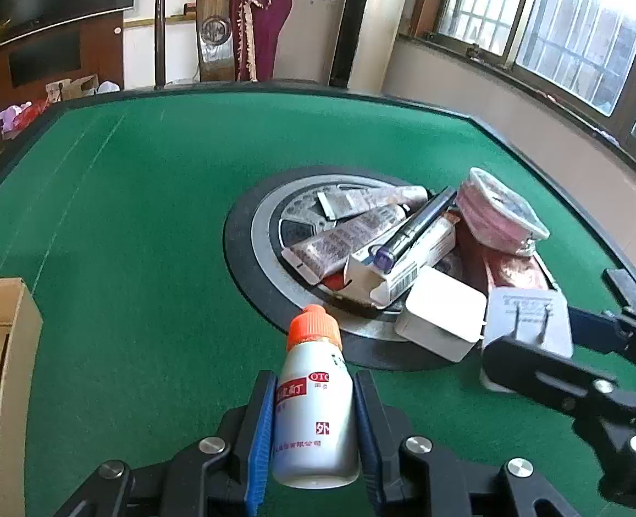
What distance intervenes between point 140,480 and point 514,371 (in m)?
0.123

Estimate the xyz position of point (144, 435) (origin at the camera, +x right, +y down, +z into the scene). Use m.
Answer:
(-0.085, 0.084, 0.132)

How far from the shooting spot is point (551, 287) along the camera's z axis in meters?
0.252

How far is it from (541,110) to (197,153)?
136.2 cm

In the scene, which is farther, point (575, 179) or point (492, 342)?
point (575, 179)

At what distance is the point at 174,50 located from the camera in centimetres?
164.1

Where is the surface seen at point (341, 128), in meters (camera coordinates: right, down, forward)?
(0.033, -0.181, 0.445)

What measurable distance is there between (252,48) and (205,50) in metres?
0.161

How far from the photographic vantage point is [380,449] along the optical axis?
0.233 ft

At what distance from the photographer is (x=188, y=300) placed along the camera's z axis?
0.197 metres

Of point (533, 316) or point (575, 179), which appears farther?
point (575, 179)

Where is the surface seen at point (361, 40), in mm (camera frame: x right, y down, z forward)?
(237, -1196, 1558)

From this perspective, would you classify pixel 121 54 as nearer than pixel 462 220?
No

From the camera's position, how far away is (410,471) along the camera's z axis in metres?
0.067

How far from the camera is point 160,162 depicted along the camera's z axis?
0.314m

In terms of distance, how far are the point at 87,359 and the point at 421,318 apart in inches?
7.63

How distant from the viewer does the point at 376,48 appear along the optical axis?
162.1 cm

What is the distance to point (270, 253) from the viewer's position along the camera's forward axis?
0.237 m

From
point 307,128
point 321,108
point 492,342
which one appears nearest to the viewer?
point 492,342

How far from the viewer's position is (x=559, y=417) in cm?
17.0

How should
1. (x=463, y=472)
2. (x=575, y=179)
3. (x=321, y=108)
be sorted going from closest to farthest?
(x=463, y=472) → (x=321, y=108) → (x=575, y=179)

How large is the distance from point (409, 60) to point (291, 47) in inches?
28.89

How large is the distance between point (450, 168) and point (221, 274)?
34.2 centimetres
